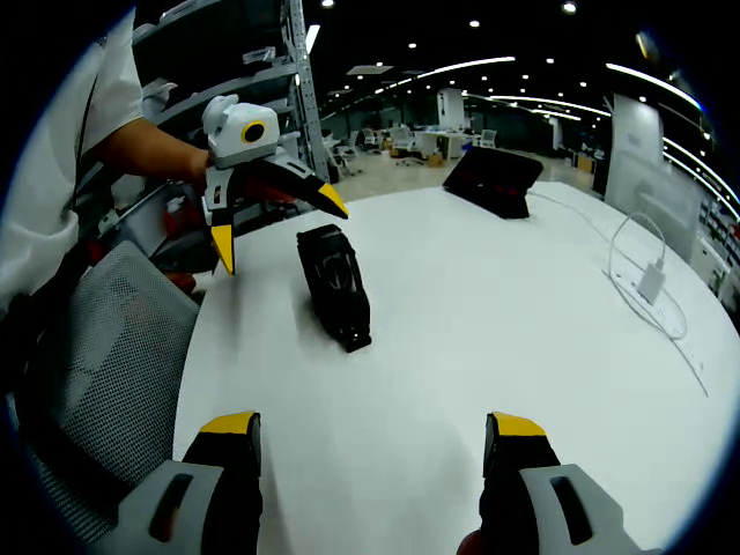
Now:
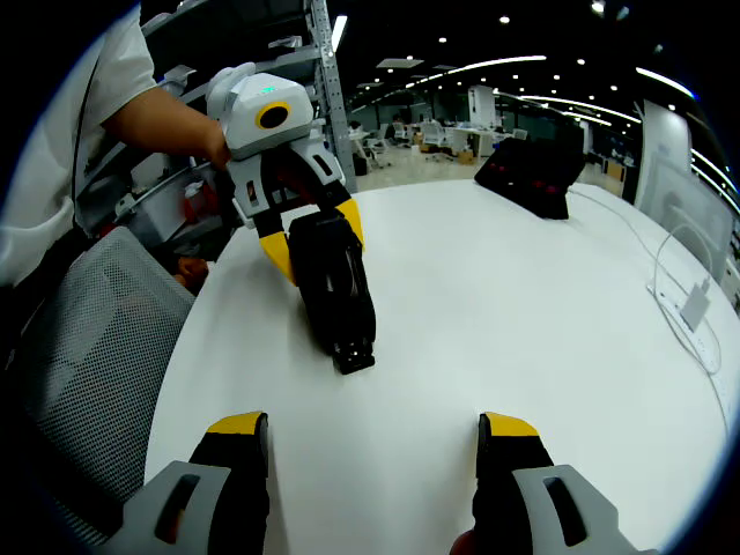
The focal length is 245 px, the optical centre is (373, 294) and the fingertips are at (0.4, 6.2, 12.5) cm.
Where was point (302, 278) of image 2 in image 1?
[311, 278]
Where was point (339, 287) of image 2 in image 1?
[342, 285]
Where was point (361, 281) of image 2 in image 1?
[358, 280]
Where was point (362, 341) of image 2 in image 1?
[361, 325]
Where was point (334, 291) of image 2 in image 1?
[340, 288]
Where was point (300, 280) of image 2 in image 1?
[309, 280]
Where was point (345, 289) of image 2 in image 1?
[346, 287]
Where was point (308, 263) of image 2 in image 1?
[317, 266]
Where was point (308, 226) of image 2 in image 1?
[313, 238]
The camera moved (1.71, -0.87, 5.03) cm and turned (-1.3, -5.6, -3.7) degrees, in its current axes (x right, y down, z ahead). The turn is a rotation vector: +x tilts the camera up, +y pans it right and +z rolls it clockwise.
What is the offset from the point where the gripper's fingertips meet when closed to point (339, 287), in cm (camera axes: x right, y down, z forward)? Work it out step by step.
In image 1: (342, 285)
Lens distortion: small
Corrected for the turn = (342, 285) rotated by (1.3, 5.6, 3.7) degrees = (367, 278)
Disparity in x = 367 - 339 = 28 px
Pixels from centre = 367 - 373 = -6 px
Depth = (focal length * move right - pixels from centre * move ahead) / disparity = (245 * 1.71 - (-6) * 5.03) / 28 = (418.95 - (-30.18)) / 28 = 449.13 / 28 = 16.0 cm
Right of the camera = (x - centre x) * depth / focal length = (339 - 373) * 16.0 / 245 = -2.2 cm
Down from the camera = (y - centre y) * depth / focal length = (287 - 294) * 16.0 / 245 = -0.5 cm
From the fingertips = (right, down, depth) - fingertips = (-2.2, -0.5, 16.0) - (0.4, 6.2, 12.5) = (-2.6, -6.7, 3.5) cm
Between the fingers? no
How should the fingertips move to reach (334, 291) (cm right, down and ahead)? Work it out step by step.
In image 1: (340, 288)
Lens distortion: small
Corrected for the turn = (340, 288) rotated by (1.3, 5.6, 3.7) degrees = (365, 281)
Disparity in x = 365 - 334 = 31 px
Pixels from centre = 365 - 373 = -8 px
Depth = (focal length * move right - pixels from centre * move ahead) / disparity = (245 * 1.71 - (-8) * 5.03) / 31 = (418.95 - (-40.24)) / 31 = 459.19 / 31 = 14.8 cm
Right of the camera = (x - centre x) * depth / focal length = (334 - 373) * 14.8 / 245 = -2.4 cm
Down from the camera = (y - centre y) * depth / focal length = (291 - 294) * 14.8 / 245 = -0.2 cm
From the fingertips = (right, down, depth) - fingertips = (-2.4, -0.2, 14.8) - (0.4, 6.2, 12.5) = (-2.8, -6.4, 2.3) cm
Between the fingers? no
